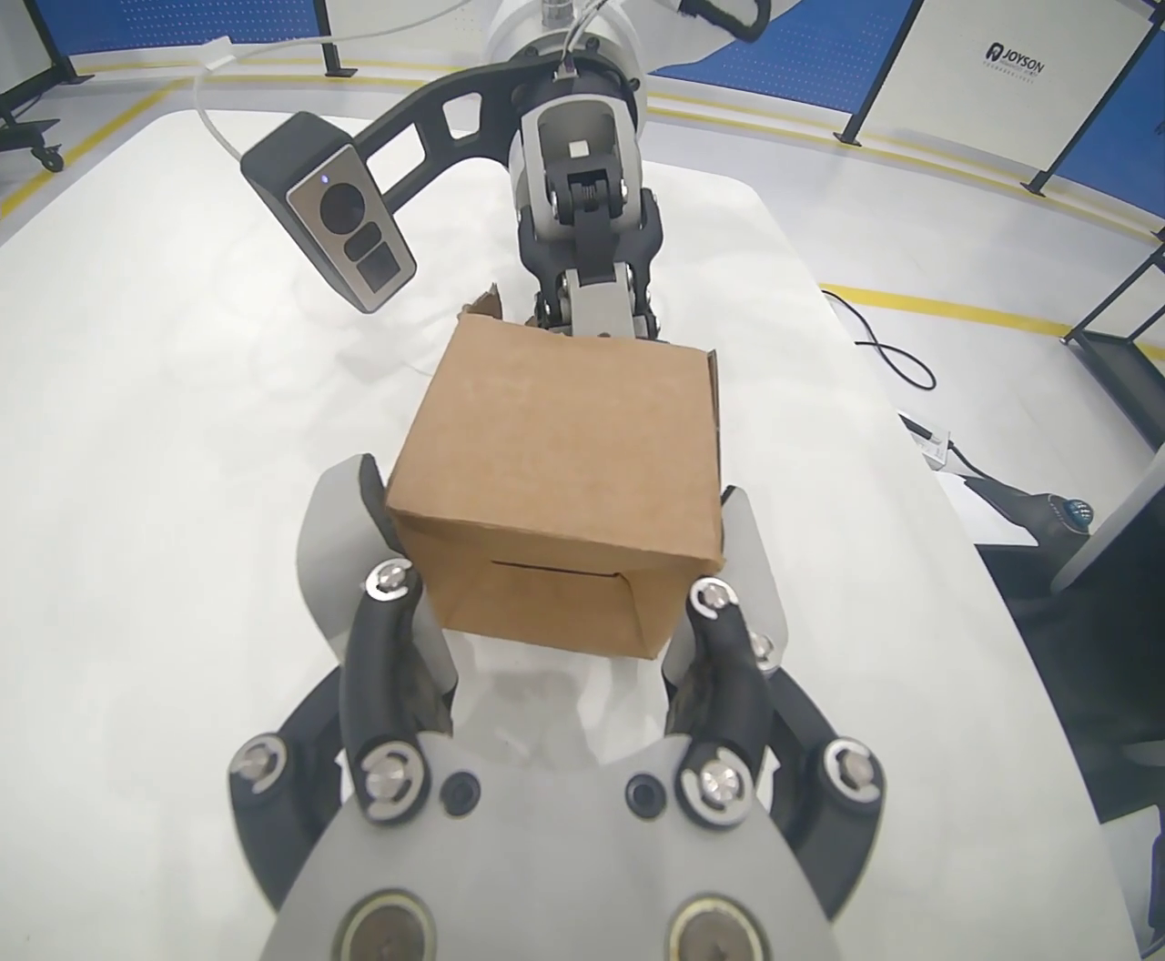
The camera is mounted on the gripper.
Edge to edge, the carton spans 8.0 cm.
